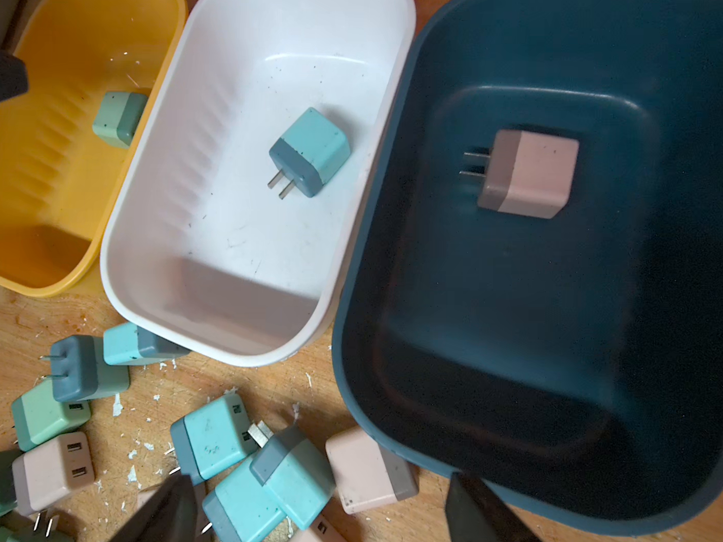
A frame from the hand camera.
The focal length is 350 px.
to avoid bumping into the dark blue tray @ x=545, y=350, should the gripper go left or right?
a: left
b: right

a

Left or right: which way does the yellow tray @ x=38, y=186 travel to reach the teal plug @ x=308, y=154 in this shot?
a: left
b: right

b

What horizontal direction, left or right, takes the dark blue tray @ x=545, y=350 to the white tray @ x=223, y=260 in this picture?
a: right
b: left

b

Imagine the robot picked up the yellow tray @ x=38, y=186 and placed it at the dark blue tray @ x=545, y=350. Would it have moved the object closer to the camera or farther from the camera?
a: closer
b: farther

a

